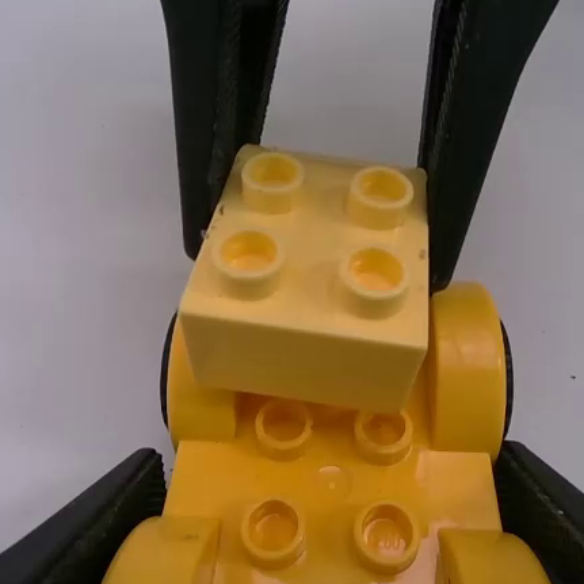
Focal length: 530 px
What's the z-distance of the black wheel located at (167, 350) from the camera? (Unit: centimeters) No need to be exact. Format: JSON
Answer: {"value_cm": 10}
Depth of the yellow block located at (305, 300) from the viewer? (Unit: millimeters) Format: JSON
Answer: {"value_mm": 70}
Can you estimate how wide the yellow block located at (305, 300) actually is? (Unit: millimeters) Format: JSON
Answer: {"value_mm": 32}
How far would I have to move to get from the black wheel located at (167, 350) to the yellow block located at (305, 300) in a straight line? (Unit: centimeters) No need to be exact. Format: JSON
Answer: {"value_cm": 4}
